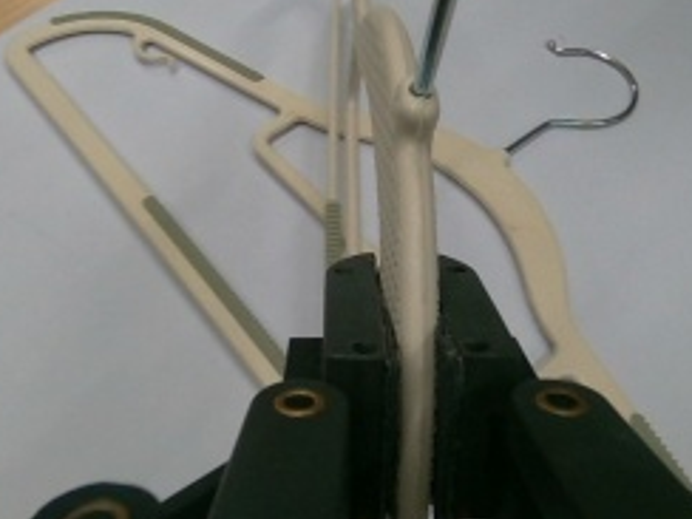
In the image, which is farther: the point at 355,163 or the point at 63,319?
the point at 355,163

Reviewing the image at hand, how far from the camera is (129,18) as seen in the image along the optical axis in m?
0.304

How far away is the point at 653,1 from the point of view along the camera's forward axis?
11.78 inches

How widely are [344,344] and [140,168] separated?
0.664 ft

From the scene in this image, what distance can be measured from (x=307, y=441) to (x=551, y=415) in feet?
0.086

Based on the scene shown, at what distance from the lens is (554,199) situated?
0.786 ft

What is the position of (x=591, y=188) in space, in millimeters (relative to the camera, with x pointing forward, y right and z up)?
(242, 95, 28)

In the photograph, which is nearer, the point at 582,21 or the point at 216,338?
the point at 216,338

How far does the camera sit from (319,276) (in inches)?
8.87

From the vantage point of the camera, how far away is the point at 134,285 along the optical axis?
0.743ft

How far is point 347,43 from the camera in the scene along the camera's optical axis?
29.0 cm

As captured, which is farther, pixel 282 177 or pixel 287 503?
pixel 282 177

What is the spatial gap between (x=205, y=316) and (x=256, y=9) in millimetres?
171

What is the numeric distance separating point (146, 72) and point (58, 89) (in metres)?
0.041

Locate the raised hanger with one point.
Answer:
(406,214)

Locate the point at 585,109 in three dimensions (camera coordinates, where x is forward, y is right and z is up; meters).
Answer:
(0.264, 0.102, 0.064)

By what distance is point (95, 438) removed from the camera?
0.196 metres

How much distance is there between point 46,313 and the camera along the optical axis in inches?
8.71
